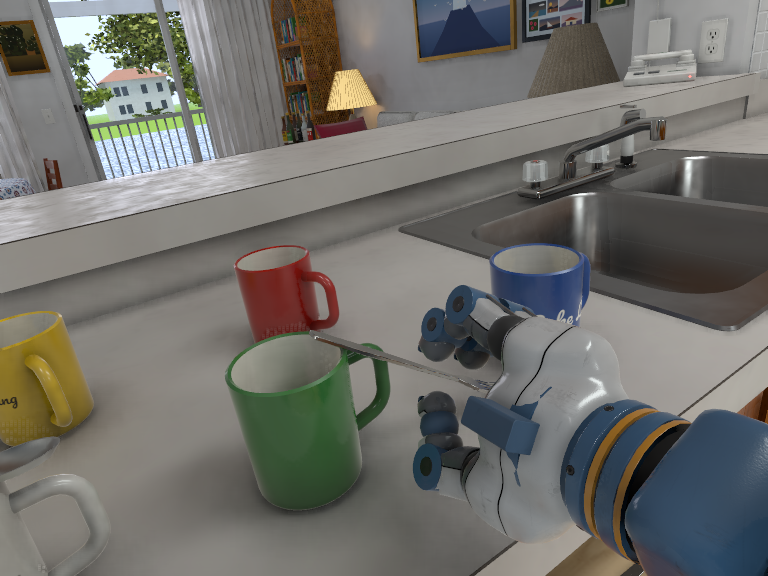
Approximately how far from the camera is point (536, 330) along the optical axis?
247 millimetres

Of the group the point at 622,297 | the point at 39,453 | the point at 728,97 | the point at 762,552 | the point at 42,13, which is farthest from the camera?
the point at 42,13

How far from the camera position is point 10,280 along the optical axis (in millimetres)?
611

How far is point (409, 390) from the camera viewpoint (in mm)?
454

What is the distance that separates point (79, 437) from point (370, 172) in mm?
567

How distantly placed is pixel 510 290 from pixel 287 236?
48.1cm

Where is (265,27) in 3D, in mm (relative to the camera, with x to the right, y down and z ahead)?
(-1149, -2526, 4957)

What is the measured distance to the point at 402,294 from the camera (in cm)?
64.9

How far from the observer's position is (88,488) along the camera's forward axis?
284mm

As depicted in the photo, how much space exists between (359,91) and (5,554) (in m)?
4.558

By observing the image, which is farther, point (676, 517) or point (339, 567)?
point (339, 567)

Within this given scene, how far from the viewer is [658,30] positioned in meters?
1.634

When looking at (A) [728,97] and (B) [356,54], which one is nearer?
(A) [728,97]

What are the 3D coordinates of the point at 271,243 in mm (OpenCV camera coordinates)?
(-179, -71, 814)

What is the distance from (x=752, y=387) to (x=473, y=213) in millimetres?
559

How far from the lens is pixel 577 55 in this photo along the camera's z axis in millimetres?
2402

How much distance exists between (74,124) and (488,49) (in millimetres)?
3501

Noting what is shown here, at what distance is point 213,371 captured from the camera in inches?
20.73

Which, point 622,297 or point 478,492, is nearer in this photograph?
point 478,492

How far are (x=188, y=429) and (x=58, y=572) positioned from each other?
6.21 inches

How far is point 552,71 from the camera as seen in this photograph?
2465mm

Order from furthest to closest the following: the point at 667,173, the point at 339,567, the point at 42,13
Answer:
the point at 42,13 → the point at 667,173 → the point at 339,567

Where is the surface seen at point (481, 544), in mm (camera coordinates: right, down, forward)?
(58, 151, 302)
